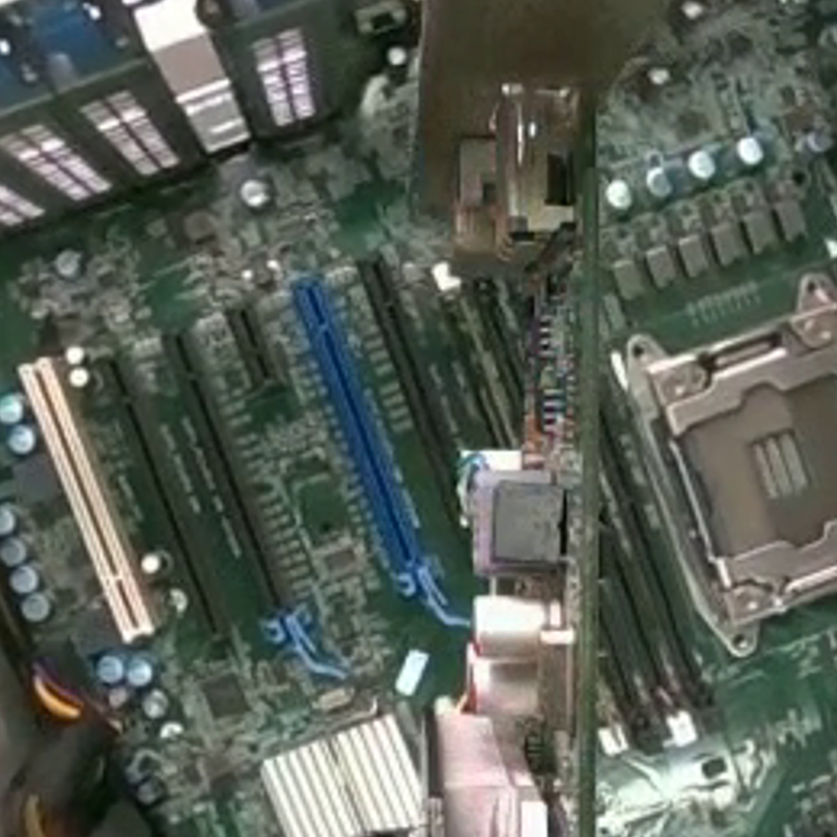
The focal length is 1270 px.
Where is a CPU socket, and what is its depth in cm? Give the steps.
Pixel: (774, 445)
Endpoints: (733, 340), (823, 595)
Apparent size = sqrt((823 - 733)**2 + (595 - 340)**2) = 270 px
True size ~ 8.2 cm
Depth = focal length * true size / apparent size = 1270 * 8.2 / 270 = 38.6 cm
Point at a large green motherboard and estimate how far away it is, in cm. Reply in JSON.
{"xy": [809, 761], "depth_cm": 39.4}
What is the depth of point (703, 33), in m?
0.375
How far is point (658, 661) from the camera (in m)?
0.388
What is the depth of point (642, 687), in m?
0.388
